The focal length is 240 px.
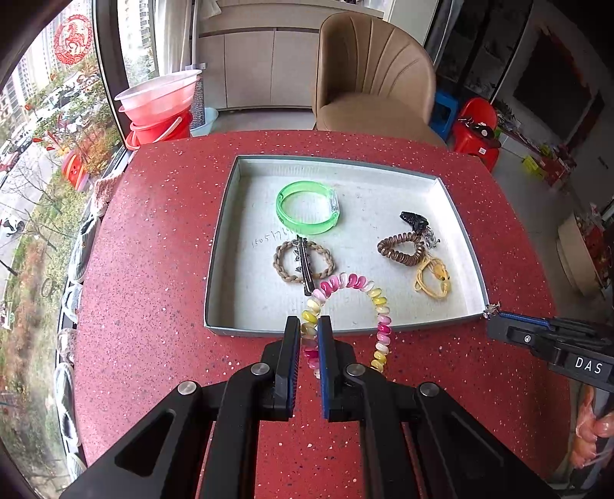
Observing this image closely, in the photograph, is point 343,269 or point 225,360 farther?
point 343,269

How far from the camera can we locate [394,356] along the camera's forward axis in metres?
0.211

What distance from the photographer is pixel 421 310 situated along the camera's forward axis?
235 mm

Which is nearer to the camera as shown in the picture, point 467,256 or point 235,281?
point 235,281

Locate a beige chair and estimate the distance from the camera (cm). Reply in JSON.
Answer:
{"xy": [372, 77], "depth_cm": 76.6}

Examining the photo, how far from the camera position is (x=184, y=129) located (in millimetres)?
798

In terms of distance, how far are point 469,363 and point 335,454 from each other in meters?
0.179

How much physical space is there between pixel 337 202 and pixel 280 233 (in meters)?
0.076

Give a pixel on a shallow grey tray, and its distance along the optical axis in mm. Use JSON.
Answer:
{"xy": [223, 246], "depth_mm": 226}

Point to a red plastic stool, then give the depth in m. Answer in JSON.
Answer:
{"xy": [481, 113], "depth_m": 1.152}

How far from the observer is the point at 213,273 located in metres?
0.198

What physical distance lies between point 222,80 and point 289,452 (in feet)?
5.528

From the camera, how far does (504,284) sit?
0.899 ft

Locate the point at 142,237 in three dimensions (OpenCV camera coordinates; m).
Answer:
(-0.206, -0.031, 0.237)

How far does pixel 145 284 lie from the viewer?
0.211m

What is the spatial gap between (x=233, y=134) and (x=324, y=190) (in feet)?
0.696

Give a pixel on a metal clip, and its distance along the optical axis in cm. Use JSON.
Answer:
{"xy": [303, 261], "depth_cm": 23.1}

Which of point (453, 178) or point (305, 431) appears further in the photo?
point (453, 178)

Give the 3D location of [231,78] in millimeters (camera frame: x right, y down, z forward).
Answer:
(-489, -1149, 1086)

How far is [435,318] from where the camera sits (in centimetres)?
23.3

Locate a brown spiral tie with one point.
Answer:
(401, 250)

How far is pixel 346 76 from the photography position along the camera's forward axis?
2.442ft

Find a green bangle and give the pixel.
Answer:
[307,209]
